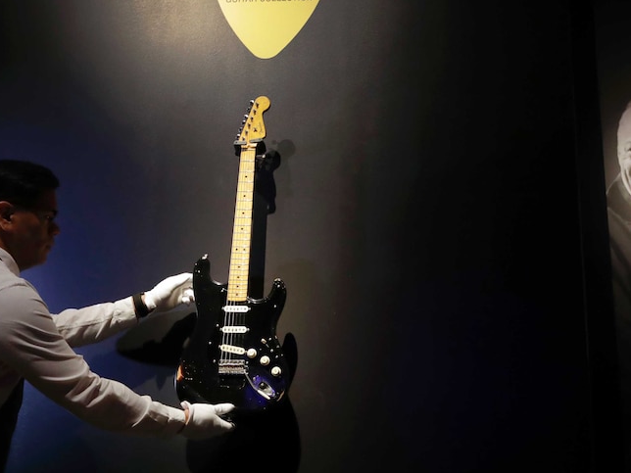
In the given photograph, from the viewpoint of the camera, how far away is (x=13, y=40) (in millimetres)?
2326

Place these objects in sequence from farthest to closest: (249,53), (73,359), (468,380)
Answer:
(249,53)
(468,380)
(73,359)

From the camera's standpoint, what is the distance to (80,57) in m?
2.26

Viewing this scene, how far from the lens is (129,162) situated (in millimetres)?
2127

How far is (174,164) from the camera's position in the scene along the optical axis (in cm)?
210

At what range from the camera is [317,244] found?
1.94 meters

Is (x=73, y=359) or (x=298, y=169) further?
(x=298, y=169)

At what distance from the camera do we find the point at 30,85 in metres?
2.27

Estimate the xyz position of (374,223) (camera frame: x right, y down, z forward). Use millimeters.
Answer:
(209, -45, 1931)

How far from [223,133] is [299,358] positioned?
89cm

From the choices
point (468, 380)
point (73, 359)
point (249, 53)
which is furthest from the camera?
point (249, 53)

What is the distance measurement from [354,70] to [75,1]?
1232 mm

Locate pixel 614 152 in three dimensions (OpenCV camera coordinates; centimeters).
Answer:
(113, -32, 204)

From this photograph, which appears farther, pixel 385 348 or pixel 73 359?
pixel 385 348

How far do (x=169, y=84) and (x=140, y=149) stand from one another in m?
0.28

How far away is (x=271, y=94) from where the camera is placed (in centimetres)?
209

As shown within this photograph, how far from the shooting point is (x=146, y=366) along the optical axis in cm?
194

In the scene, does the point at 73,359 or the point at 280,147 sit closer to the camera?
the point at 73,359

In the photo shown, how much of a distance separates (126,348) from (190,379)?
403 millimetres

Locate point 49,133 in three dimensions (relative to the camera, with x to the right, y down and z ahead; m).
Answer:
(-1.06, -0.41, 2.21)

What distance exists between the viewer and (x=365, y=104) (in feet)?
6.64

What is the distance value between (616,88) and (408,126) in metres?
0.85

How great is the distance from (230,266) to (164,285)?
0.82ft
